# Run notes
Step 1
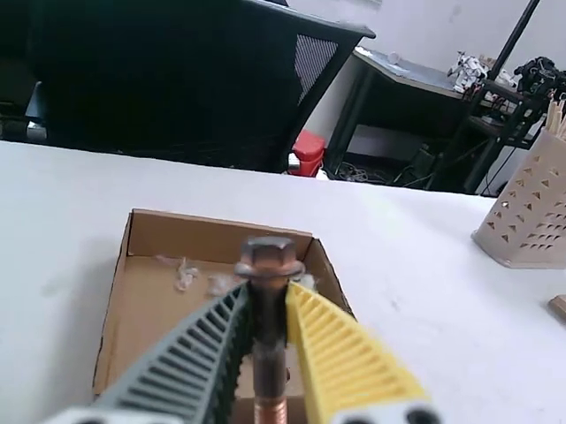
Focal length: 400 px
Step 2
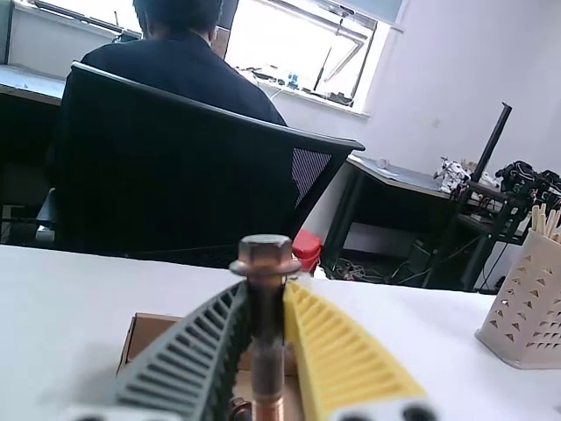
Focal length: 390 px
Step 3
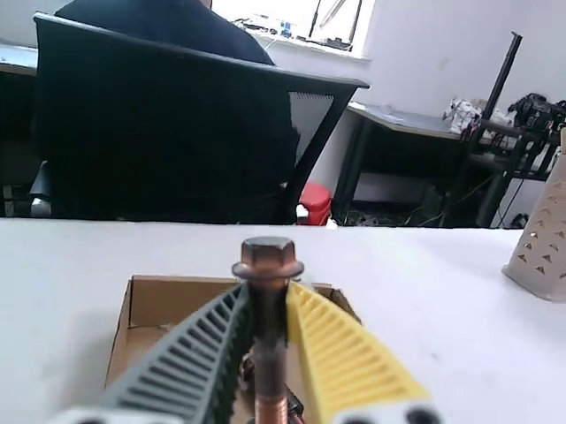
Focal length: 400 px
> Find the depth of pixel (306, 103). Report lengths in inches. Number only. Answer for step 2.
75.8
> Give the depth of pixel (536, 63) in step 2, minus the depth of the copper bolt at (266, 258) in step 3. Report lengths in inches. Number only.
74.7
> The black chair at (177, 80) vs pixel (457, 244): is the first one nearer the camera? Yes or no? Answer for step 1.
No
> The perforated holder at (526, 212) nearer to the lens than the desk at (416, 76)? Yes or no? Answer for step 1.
Yes
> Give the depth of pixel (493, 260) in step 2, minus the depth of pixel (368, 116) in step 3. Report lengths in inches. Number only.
10.4
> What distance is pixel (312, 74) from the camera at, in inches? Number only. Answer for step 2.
77.6
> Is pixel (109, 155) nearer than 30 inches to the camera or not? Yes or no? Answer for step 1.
Yes
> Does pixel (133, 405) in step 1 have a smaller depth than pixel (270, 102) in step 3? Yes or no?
Yes
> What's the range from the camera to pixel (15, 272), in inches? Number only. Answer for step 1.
10.6
